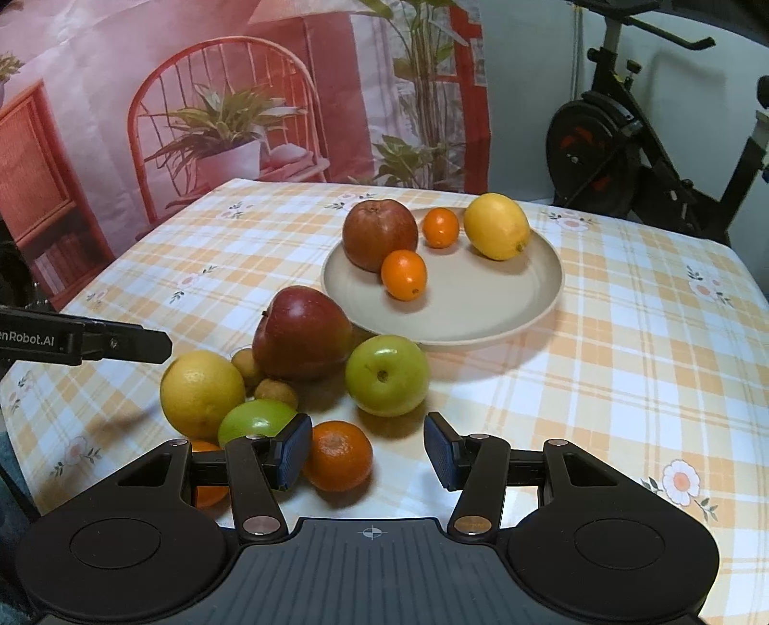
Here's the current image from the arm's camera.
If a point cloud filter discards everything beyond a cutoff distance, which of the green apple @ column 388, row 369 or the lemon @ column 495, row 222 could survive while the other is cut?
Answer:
the green apple
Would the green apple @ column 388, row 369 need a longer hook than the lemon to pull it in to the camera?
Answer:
no
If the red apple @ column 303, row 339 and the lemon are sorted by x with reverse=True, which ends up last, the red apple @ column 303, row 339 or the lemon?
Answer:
the red apple
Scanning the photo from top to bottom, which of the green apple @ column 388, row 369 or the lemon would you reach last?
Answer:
the green apple
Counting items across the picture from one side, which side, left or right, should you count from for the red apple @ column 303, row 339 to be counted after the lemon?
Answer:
right
